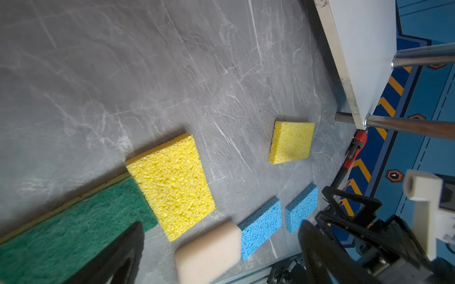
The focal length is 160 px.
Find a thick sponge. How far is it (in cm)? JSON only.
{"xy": [293, 134], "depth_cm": 31.0}
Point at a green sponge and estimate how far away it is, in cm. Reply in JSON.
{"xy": [46, 253], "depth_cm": 13.8}
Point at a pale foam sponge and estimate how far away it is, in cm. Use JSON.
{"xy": [166, 172], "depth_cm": 18.4}
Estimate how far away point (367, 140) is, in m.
0.642
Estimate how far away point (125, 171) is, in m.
0.176
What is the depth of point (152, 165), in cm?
17.5
